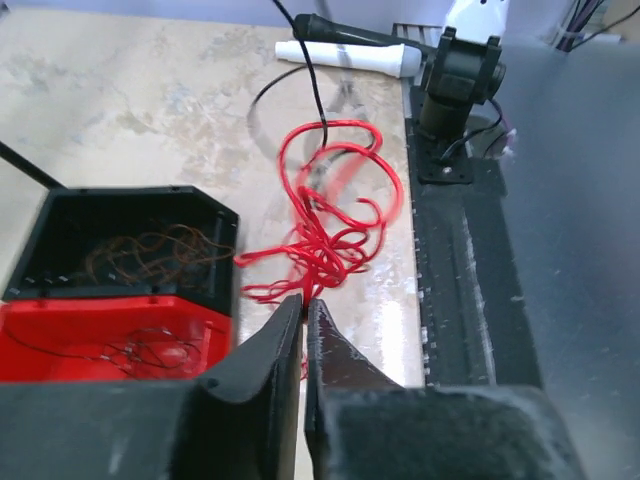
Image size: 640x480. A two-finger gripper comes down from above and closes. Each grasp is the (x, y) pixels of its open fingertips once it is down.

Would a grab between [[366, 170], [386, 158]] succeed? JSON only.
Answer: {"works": true}

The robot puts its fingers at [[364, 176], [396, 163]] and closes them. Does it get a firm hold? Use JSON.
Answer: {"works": true}

